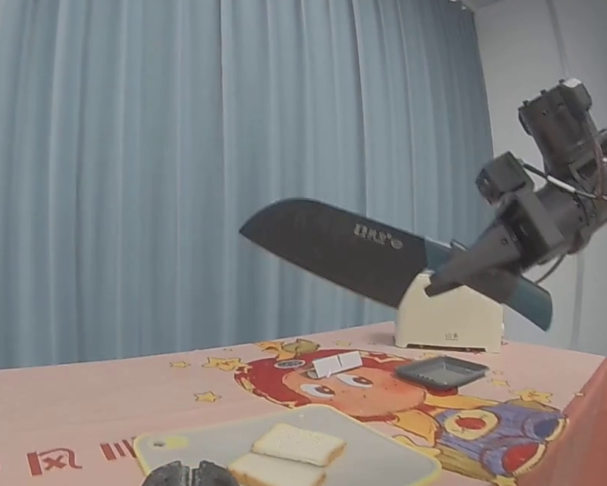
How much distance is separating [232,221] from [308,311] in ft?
1.682

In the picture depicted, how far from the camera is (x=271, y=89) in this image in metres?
1.490

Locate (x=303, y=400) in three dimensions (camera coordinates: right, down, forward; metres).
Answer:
(0.007, 0.213, 0.522)

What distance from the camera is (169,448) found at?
0.343m

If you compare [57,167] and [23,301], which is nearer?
[23,301]

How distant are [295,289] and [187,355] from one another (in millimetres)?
908

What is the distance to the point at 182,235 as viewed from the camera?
1245mm

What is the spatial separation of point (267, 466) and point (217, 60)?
136.6 cm

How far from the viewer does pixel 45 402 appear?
400 millimetres

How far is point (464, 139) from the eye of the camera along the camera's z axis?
8.905 ft

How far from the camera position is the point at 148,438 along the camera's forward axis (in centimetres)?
35.3

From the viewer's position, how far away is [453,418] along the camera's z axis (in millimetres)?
484

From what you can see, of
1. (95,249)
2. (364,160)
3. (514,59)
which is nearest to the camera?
(95,249)

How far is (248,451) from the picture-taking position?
0.360 m

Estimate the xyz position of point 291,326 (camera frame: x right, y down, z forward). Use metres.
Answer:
(-0.041, 0.332, 1.578)

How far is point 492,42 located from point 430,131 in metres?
1.353

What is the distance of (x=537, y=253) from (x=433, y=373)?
38.7 centimetres

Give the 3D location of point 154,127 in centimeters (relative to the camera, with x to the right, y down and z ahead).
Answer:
(-46.3, -38.1, 118.4)

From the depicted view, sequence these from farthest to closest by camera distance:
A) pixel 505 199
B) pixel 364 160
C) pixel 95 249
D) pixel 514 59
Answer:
pixel 514 59 → pixel 364 160 → pixel 95 249 → pixel 505 199

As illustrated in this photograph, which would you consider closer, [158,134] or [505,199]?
[505,199]

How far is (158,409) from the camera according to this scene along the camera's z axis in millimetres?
440

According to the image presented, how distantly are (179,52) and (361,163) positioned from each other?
0.980 m

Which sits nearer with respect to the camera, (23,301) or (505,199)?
(505,199)
